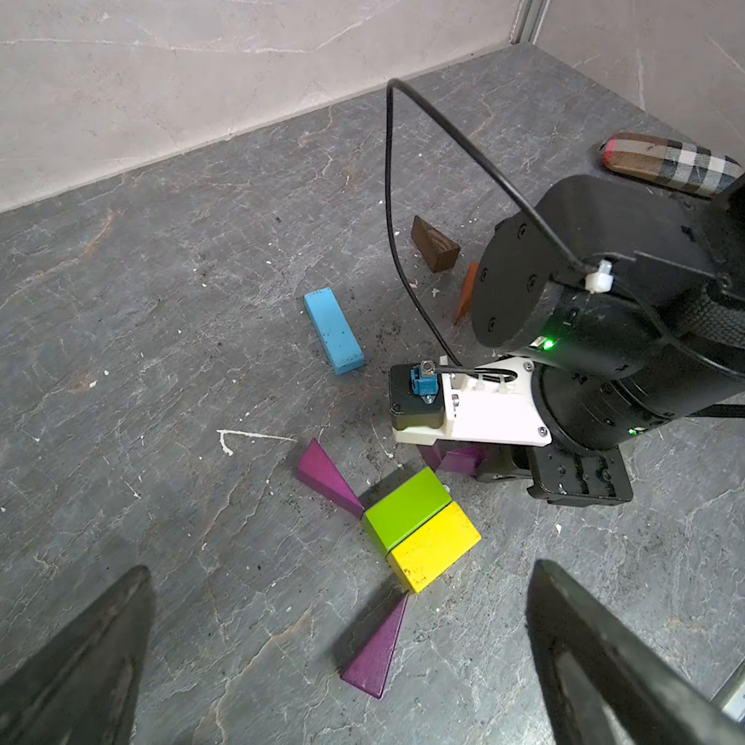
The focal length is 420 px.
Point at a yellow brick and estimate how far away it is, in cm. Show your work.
Position in the image: (447, 536)
Edges: (399, 576), (468, 519)
Apparent span = sqrt((468 - 399)^2 + (576 - 519)^2) = 89 px
Physical span: about 6.2 cm
Depth = focal length * physical span / apparent span = 420 * 6.2 / 89 = 29.3 cm
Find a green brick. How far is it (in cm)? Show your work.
Position in the image: (418, 500)
Edges: (371, 536), (439, 481)
Apparent span = sqrt((439 - 371)^2 + (536 - 481)^2) = 87 px
Physical span: about 6.3 cm
Depth = focal length * physical span / apparent span = 420 * 6.3 / 87 = 30.4 cm
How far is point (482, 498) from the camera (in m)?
0.33
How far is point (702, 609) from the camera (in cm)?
29.8
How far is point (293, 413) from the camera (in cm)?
36.6
